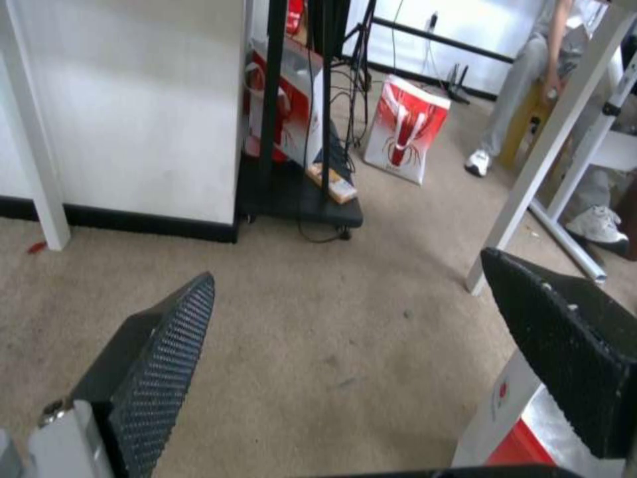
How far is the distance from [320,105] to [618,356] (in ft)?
3.163

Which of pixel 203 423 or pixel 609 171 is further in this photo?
pixel 609 171

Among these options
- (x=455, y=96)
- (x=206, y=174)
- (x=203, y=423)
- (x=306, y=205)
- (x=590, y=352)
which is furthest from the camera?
(x=455, y=96)

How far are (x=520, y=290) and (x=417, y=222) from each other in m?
1.258

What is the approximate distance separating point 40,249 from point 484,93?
341.0cm

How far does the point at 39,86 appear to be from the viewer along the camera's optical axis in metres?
0.710

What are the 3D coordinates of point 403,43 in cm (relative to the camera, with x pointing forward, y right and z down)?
(278.0, 72.7, -132.5)

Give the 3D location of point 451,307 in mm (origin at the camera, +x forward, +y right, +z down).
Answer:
(1023, 421, 147)

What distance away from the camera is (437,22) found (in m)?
2.762

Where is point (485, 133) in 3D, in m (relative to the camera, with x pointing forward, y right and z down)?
(1.845, 0.959, -0.486)

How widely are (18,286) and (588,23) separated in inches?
94.82

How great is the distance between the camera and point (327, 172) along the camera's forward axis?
104.9cm

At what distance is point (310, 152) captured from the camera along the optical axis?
42.96 inches

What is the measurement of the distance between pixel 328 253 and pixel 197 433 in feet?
1.867

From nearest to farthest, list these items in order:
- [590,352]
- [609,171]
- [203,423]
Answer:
[590,352]
[203,423]
[609,171]

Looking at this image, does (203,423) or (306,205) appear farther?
(306,205)

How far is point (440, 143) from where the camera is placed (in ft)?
6.550

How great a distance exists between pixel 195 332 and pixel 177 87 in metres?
0.777

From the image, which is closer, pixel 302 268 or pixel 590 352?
pixel 590 352

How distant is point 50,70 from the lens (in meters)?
0.698

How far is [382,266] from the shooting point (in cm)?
107.5

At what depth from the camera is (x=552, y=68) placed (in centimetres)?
167.0

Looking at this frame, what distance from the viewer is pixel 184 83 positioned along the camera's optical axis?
2.464 feet
